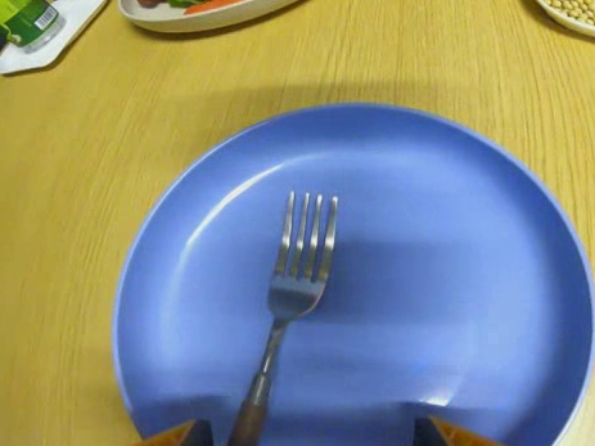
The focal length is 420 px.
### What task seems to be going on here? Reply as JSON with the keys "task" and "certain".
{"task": "picking up the fork from the blue plate or placing it there", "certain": false}

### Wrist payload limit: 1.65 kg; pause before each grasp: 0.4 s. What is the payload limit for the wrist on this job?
The wrist payload limit is 1.65 kg.

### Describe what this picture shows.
A fork with a brown handle lies on a round blue plate on a wooden table, with parts of other dishes and a green item on a white tray along the top edge and gripper tips at the bottom.

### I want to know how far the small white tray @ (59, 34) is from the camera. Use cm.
The small white tray @ (59, 34) sits about 34.4 cm away.

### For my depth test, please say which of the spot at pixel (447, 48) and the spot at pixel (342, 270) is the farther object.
The spot at pixel (447, 48) is further.

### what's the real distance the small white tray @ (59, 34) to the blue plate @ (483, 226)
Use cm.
I get 43.5 cm.

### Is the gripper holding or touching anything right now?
The gripper doesn't appear to be holding anything, though only the tips of its fingers show at the bottom edge.

